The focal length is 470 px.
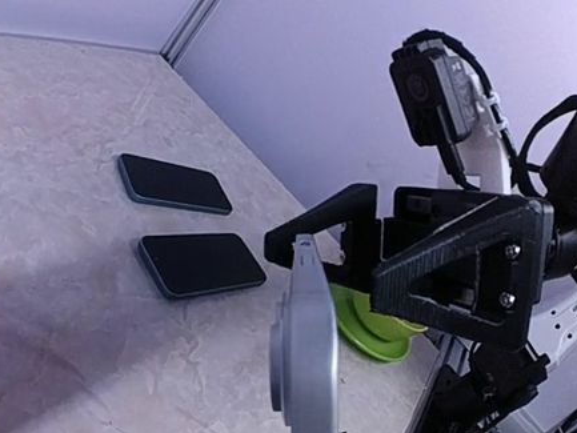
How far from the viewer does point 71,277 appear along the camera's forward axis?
0.354m

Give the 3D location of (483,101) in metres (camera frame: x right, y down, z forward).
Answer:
(0.097, -0.058, 0.218)

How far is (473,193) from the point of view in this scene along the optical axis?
221 millimetres

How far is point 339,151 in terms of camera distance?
2.556 feet

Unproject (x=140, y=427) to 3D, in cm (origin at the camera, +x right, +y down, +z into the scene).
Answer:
(-10.5, 14.7, 29.9)

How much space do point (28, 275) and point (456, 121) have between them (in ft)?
1.045

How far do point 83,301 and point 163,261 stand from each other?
0.097 metres

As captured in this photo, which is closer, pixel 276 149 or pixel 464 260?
pixel 464 260

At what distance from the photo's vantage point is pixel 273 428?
374 mm

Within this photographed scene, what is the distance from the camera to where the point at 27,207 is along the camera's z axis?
37.2 cm

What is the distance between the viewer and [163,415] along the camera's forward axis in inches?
12.53

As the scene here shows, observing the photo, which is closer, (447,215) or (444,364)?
(447,215)

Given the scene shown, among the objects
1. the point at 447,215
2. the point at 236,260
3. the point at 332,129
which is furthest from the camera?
the point at 332,129

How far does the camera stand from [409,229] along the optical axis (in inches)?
10.24

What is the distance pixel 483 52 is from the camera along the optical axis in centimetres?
64.6

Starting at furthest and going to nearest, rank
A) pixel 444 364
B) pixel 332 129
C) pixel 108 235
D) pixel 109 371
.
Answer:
pixel 332 129
pixel 444 364
pixel 108 235
pixel 109 371

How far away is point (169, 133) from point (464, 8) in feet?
1.577

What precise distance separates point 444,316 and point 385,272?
34mm

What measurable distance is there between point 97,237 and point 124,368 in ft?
0.436

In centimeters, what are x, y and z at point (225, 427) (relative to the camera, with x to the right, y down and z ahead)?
(-5.1, 16.6, 34.5)

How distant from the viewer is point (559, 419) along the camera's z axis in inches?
26.31

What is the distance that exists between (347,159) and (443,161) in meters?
0.540

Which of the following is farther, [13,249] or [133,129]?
[133,129]
